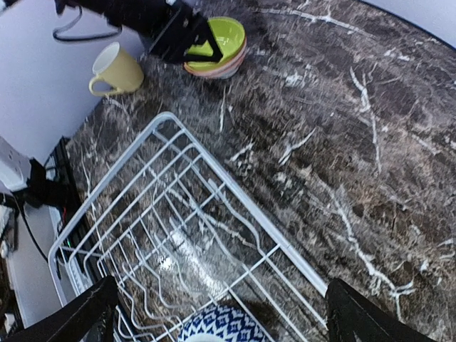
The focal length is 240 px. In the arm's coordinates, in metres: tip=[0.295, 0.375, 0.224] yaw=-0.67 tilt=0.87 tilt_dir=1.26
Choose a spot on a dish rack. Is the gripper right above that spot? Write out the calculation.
Dish rack: pixel (170, 115)
Where the gripper would land: (290, 267)
Error right in the image ≈ -0.107 m
Error up in the image ≈ 0.173 m
Image right, in the arm's axes = (cos(yaw), sin(yaw)) = (cos(-0.67), sin(-0.67)) = (0.784, -0.621)
Image up, in the arm's axes = (-sin(yaw), cos(yaw)) = (0.621, 0.784)
Move = error right * image right + error up * image up = -0.107 * (0.784, -0.621) + 0.173 * (0.621, 0.784) = (0.024, 0.202) m
Target = tip + move = (0.295, 0.375) + (0.024, 0.202) = (0.319, 0.577) m
Distance to move = sqrt(0.024^2 + 0.202^2) = 0.203 m
Lined up (within 0.02 m)? 0.203 >= 0.02, so no
